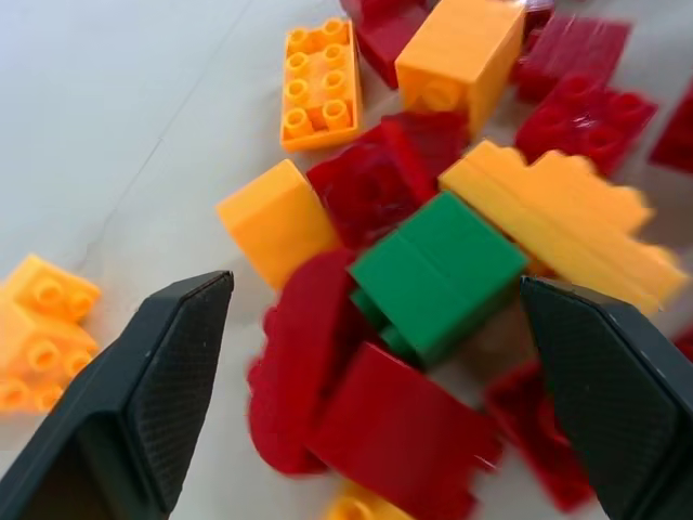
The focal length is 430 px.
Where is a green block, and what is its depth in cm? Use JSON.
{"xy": [440, 273], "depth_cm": 10.8}
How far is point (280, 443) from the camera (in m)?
0.11
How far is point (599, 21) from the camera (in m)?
0.15
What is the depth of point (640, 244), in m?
0.10
